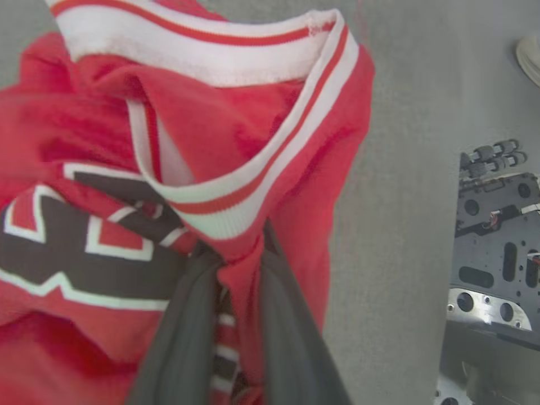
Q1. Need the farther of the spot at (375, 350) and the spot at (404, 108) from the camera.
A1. the spot at (404, 108)

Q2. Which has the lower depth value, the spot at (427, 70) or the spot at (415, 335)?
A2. the spot at (415, 335)

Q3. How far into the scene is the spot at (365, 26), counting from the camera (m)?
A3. approx. 0.204 meters

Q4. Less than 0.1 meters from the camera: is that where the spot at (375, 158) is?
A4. no

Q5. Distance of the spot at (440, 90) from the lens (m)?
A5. approx. 0.209 meters

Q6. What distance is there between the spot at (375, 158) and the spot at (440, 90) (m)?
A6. approx. 0.083 meters

